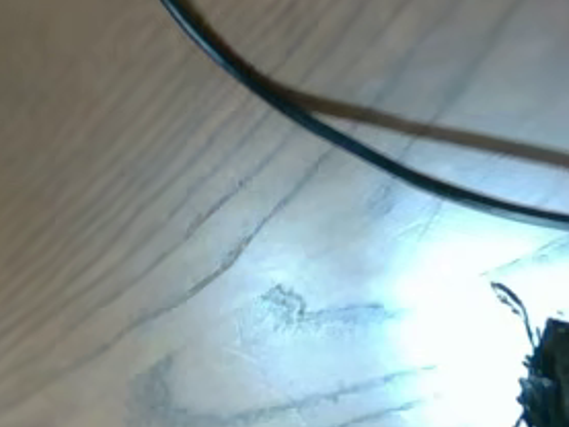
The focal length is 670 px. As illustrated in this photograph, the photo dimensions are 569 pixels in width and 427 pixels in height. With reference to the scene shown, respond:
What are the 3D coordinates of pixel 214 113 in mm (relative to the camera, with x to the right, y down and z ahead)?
(-23, -33, 218)

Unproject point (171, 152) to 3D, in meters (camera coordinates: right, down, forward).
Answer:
(-0.039, -0.021, 0.225)

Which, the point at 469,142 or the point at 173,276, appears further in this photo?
the point at 173,276

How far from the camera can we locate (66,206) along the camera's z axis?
0.782 feet

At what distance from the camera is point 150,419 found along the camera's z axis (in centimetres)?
27.7

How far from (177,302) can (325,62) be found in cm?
10.6

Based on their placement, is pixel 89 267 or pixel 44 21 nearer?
pixel 44 21

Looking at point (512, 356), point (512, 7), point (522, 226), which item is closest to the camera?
point (512, 7)

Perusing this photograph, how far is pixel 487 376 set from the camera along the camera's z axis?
0.251 metres

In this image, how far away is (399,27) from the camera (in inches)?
7.91

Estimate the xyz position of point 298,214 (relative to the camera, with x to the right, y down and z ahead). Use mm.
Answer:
(4, 0, 231)

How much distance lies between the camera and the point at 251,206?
0.758 feet

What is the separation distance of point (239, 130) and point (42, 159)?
0.242 ft

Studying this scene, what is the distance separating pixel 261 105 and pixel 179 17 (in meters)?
0.039

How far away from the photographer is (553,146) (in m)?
0.213

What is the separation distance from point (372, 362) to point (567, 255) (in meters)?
0.075

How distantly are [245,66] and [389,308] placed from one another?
0.322 ft

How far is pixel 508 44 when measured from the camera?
0.658 feet

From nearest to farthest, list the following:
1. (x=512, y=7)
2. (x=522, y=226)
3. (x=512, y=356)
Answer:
1. (x=512, y=7)
2. (x=522, y=226)
3. (x=512, y=356)

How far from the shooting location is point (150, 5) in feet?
0.668

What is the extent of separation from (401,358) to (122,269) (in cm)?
10.6

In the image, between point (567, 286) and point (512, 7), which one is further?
point (567, 286)

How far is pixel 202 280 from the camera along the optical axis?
246 mm
